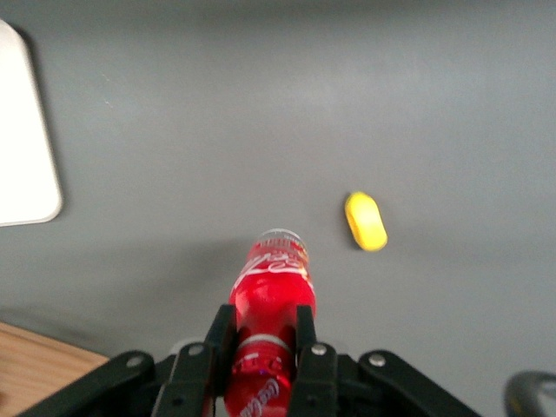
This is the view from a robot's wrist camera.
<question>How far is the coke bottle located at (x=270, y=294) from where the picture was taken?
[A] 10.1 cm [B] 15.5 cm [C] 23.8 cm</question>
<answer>B</answer>
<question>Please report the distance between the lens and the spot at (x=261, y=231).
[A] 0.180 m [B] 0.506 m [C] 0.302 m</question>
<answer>B</answer>
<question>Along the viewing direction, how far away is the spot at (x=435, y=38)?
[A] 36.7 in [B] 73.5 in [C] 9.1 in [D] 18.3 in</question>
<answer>D</answer>
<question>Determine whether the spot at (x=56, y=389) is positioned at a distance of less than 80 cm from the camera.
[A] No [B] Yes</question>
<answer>B</answer>
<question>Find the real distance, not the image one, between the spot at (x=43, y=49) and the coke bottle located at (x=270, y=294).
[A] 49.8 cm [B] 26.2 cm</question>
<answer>A</answer>
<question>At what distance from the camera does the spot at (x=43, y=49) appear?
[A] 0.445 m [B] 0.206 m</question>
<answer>A</answer>
